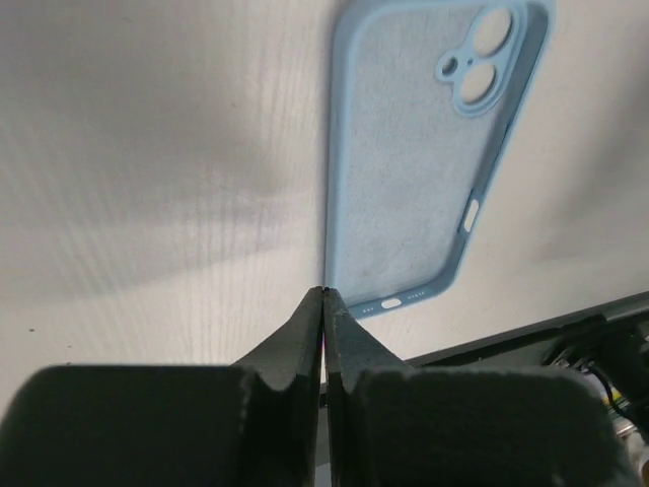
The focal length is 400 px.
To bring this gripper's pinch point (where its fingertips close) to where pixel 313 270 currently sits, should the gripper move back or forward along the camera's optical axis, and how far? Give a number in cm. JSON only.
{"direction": "forward", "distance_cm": 3.4}

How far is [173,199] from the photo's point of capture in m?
0.13

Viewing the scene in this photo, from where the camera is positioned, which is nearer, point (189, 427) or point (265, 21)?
point (189, 427)

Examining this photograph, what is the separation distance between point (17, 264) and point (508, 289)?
0.28 m

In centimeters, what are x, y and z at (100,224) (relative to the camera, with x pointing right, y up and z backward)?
(-7.3, 0.8, -12.7)

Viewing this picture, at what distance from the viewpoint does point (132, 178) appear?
0.393 feet

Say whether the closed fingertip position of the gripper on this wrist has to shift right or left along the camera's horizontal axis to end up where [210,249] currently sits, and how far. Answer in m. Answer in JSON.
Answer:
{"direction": "left", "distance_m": 0.042}

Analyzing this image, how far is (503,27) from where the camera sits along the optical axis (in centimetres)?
13.0

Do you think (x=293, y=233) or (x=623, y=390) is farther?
(x=623, y=390)

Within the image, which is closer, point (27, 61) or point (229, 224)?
point (27, 61)

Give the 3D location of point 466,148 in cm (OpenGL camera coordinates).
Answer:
(5.8, 4.2, -16.4)

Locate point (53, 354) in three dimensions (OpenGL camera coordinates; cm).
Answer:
(-11.1, -4.3, -16.1)

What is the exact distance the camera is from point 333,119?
0.430ft

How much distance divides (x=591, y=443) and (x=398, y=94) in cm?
12.3

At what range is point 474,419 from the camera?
0.03 metres

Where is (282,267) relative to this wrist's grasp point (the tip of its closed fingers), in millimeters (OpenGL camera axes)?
(-17, 10, -24)

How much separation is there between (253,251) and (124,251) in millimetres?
47

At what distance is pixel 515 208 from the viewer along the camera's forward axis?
0.21 m

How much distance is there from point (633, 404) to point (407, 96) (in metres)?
0.46

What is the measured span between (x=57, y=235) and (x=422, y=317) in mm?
205

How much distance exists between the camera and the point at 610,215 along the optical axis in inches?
10.08

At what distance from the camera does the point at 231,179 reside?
13.3 centimetres

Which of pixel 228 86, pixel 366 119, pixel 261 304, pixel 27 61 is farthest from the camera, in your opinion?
pixel 261 304

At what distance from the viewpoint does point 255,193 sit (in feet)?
0.46

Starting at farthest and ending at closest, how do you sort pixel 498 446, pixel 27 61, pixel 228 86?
pixel 228 86, pixel 27 61, pixel 498 446

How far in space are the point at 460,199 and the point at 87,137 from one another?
15.1 centimetres

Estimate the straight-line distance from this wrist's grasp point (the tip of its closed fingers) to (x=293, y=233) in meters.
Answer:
0.03
